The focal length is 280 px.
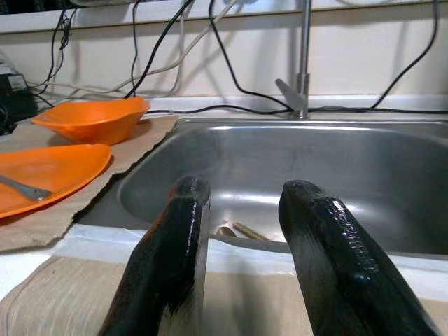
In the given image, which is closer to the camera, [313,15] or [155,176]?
[155,176]

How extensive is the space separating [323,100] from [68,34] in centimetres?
56.5

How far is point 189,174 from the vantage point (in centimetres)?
54.2

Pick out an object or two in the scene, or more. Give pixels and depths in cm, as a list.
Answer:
- utensils (241, 229): 51.4 cm

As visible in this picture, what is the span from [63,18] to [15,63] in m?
0.216

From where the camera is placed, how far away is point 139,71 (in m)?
0.655

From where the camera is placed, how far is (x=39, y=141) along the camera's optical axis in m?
0.523

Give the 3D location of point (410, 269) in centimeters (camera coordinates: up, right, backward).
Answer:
(-6.6, 11.6, -17.3)

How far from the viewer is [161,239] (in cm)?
6.6

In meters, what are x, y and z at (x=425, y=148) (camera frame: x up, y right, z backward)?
(0.023, 0.323, -0.445)

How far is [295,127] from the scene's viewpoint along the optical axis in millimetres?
532

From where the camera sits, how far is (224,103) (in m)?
0.639

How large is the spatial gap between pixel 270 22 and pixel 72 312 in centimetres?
57.1

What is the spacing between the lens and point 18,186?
317 millimetres

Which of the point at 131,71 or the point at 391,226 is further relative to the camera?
the point at 131,71

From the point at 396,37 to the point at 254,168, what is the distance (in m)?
0.361

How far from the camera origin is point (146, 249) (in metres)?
0.065

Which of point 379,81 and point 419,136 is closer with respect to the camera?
point 419,136
